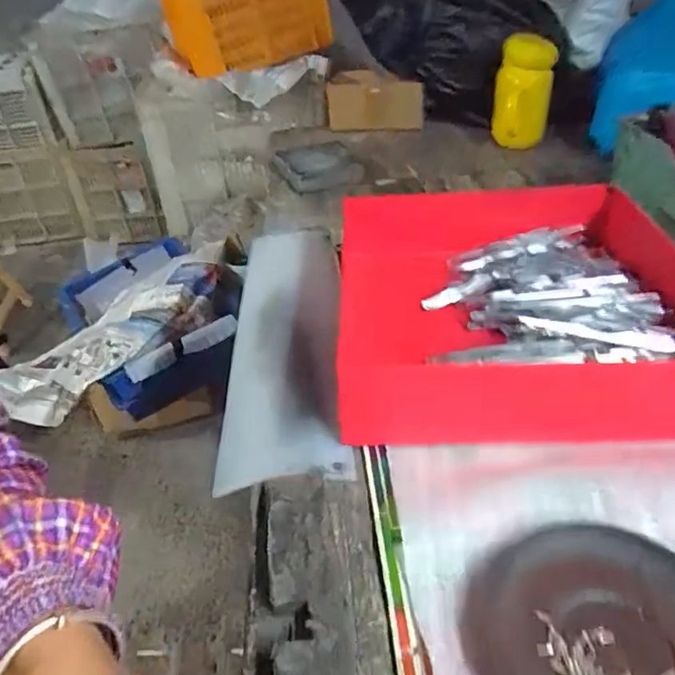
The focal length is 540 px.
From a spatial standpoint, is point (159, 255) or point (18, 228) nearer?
point (159, 255)

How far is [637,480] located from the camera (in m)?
0.311

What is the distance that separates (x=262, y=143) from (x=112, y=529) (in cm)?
115.1

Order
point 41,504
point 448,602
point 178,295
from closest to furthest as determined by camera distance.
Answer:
point 41,504 → point 448,602 → point 178,295

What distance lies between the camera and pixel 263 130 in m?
1.266

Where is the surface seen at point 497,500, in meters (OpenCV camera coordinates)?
(0.093, 0.095, 0.315)

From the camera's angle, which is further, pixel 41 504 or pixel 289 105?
pixel 289 105

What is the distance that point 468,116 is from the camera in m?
0.877

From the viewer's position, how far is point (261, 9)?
50.27 inches

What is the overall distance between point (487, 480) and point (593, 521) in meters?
0.061

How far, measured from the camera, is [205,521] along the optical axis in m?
1.062

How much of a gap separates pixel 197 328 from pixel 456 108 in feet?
1.938

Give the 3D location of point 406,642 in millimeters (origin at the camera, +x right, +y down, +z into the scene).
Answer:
(34, 150, 266)

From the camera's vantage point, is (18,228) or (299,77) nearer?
(299,77)

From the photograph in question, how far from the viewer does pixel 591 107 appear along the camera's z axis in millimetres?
865

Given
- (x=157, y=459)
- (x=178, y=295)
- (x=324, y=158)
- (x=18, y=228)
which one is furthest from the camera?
(x=18, y=228)

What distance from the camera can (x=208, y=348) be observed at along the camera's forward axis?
100.1 centimetres

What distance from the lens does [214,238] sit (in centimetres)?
118.3

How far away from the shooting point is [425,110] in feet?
3.047

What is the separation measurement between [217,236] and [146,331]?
0.303 metres

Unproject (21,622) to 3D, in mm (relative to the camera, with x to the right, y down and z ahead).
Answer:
(-120, 109, 207)

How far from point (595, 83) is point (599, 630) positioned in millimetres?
856

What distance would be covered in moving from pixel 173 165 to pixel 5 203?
0.970 meters
